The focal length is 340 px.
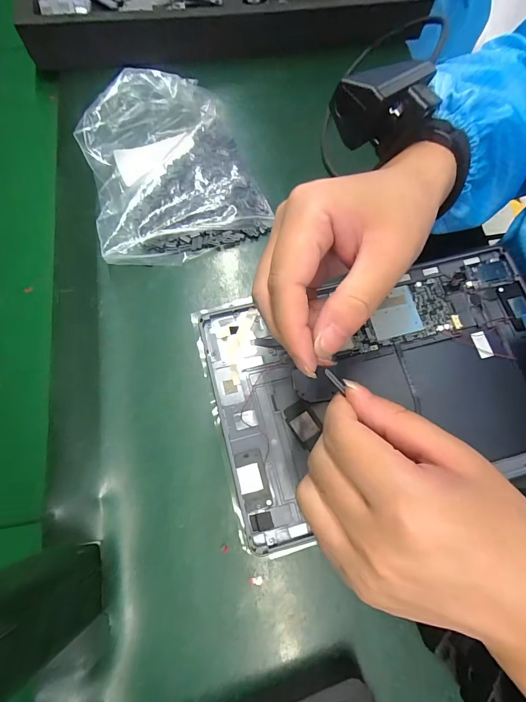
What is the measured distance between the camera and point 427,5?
36.0cm

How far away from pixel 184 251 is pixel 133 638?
0.942 feet

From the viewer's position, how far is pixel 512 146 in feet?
0.75

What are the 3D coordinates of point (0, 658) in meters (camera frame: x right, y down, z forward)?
(-0.103, 0.120, 0.133)

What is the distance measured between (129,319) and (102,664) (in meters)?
0.23

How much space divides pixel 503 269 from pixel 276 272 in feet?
0.75

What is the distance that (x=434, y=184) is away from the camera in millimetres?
179

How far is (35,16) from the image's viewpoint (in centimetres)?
32.7

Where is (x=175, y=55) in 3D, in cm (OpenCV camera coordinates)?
(-9.2, -31.0, 35.8)

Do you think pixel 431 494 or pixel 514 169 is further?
pixel 514 169

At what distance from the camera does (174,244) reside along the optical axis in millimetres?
302

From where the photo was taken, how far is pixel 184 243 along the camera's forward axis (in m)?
0.30

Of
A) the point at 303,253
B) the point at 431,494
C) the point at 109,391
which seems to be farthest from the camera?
the point at 109,391

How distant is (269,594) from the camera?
0.747 ft

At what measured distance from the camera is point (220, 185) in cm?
30.7

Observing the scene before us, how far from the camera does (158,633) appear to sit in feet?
0.73

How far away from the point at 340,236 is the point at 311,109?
306 mm

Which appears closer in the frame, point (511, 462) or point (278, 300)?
point (278, 300)

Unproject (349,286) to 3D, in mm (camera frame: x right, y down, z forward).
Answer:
(39, -28, 151)

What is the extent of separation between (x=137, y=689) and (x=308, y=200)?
0.982 ft

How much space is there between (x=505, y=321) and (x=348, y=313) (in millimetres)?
188

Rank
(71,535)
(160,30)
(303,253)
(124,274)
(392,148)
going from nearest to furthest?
(303,253) → (392,148) → (71,535) → (124,274) → (160,30)

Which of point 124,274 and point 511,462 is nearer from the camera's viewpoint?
point 511,462
